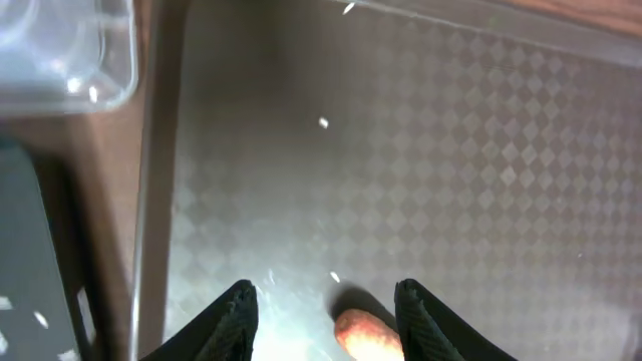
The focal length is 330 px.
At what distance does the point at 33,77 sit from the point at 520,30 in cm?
30.8

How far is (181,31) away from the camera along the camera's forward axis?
0.179 metres

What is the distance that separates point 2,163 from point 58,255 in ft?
0.174

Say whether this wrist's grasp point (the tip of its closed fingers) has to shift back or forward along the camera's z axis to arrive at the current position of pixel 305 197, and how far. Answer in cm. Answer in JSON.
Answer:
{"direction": "forward", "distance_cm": 10.7}

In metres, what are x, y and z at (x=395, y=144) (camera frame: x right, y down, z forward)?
(0.048, -0.024, 0.216)

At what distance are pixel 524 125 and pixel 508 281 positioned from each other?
11.8 centimetres

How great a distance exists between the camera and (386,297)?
0.720 ft

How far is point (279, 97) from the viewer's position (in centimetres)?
19.5

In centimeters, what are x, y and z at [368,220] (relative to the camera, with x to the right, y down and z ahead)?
(3.0, 2.6, 21.3)

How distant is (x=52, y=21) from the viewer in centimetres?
13.4

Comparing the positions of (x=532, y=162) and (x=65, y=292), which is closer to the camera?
(x=65, y=292)

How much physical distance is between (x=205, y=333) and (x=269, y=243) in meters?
0.136

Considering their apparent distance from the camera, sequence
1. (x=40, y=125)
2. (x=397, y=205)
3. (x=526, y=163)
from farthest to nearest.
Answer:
1. (x=526, y=163)
2. (x=397, y=205)
3. (x=40, y=125)

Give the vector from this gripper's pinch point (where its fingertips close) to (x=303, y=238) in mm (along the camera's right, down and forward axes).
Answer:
(-11, 2, 107)

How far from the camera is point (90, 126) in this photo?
17.2 centimetres

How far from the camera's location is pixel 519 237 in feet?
0.809

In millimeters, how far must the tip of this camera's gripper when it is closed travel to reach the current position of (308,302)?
118

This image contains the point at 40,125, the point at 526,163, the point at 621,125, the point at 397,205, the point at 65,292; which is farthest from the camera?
the point at 621,125

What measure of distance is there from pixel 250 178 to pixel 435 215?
5.06 inches

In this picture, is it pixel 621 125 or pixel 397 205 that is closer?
pixel 397 205

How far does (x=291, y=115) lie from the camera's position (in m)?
0.197

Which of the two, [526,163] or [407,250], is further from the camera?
[526,163]

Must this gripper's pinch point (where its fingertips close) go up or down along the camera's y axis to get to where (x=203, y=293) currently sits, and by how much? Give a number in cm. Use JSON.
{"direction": "down", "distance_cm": 3.2}

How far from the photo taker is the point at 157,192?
0.180 m

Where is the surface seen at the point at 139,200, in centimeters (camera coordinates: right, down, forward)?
(-10.1, 1.1, 17.9)

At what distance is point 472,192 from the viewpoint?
234 millimetres

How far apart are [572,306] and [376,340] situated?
184 mm
